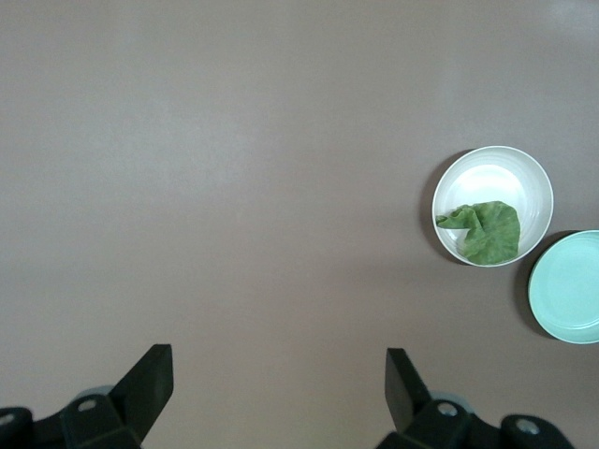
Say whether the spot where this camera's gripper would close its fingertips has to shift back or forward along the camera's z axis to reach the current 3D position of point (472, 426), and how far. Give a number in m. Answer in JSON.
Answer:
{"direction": "back", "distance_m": 0.063}

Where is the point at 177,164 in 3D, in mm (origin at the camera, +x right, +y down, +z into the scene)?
(-207, -107, 599)

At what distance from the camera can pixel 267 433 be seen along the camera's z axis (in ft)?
2.178

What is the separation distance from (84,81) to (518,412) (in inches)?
37.39

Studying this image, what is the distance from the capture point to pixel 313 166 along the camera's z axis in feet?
1.970

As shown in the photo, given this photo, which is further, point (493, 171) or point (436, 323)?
point (436, 323)

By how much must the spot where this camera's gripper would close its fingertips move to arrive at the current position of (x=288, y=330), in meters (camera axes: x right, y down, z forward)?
(-0.014, 0.118, 0.474)

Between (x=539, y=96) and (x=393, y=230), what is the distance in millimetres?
321

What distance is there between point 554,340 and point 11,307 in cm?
96.3

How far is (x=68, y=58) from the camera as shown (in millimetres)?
575

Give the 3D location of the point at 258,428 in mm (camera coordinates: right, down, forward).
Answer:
(-80, 369, 663)

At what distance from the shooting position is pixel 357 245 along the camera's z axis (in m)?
0.619

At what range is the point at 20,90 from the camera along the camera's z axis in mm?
581

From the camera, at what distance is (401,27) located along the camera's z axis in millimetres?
573

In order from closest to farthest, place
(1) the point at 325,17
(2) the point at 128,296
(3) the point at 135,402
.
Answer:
(3) the point at 135,402, (1) the point at 325,17, (2) the point at 128,296

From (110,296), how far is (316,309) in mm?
360

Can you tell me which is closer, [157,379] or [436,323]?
[157,379]

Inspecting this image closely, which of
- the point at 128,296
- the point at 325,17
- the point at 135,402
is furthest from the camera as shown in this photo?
the point at 128,296

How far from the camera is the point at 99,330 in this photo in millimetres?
636

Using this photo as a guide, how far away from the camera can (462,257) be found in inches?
23.82

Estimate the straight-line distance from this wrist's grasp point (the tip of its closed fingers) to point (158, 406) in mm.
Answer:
52

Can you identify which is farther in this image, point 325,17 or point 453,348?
point 453,348

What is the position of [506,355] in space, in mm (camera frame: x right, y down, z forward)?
(368, 230, 648)

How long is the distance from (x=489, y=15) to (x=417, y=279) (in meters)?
0.441

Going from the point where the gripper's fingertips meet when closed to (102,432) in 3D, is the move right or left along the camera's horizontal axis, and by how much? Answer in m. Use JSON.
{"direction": "left", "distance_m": 0.044}

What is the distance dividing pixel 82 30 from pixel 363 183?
51.1 centimetres

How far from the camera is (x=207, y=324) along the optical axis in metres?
0.636
